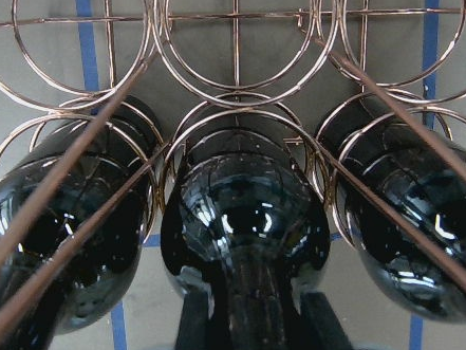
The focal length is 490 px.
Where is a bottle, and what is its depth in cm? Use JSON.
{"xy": [244, 225], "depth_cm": 17.6}
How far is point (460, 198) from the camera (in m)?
0.189
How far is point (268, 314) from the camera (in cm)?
13.6
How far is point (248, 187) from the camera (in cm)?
18.7
